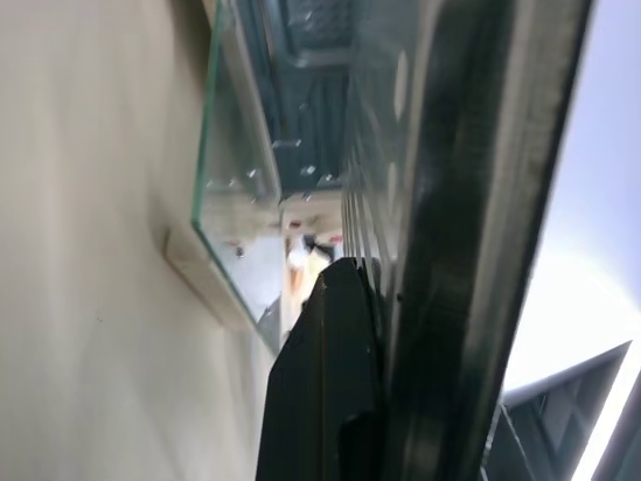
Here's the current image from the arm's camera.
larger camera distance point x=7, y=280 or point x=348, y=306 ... Point x=7, y=280
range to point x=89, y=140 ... 5.3 inches
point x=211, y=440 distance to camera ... 9.1 inches
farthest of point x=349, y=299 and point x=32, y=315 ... Point x=32, y=315
